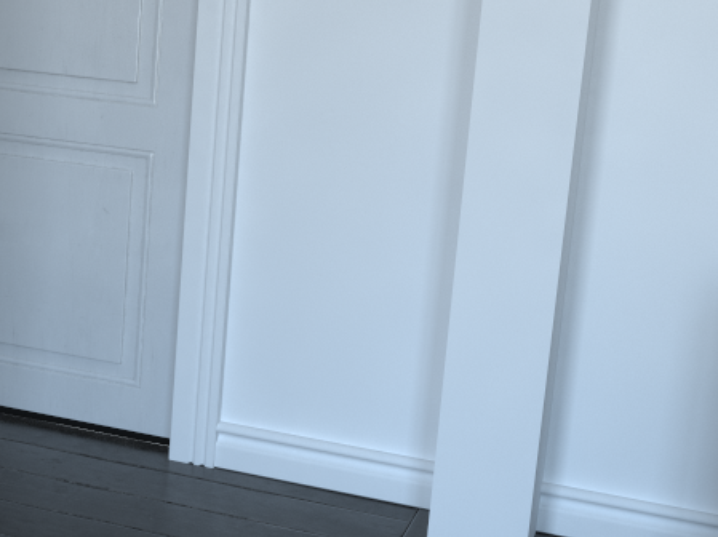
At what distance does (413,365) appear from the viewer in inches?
134

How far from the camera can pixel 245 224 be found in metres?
3.44

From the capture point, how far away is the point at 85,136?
3559 mm

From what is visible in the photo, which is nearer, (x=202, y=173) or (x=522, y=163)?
(x=522, y=163)

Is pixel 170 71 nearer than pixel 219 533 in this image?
No

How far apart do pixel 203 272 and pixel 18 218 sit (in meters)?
0.57

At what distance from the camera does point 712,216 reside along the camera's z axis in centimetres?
316

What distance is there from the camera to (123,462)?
11.6 ft

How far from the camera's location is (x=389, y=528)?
332cm

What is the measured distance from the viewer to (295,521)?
3297 millimetres

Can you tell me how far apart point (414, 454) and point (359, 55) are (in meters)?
0.97

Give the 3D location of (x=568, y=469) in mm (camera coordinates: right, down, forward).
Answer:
(483, 465, 3360)

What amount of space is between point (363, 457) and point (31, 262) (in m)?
1.02

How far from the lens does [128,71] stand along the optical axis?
349cm

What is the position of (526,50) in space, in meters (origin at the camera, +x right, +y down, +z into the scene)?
(0.35, -0.46, 2.99)

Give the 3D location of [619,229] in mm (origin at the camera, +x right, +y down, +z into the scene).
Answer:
(579, -90, 3218)

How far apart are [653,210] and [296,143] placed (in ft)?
2.74

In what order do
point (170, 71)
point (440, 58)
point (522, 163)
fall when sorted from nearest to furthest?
point (522, 163)
point (440, 58)
point (170, 71)

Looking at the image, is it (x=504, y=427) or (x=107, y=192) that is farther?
(x=107, y=192)

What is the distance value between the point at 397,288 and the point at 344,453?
432mm

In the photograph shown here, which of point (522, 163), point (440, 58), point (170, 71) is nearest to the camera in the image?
point (522, 163)

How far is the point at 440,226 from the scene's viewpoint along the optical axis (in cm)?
332

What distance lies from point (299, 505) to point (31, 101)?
1.24 meters
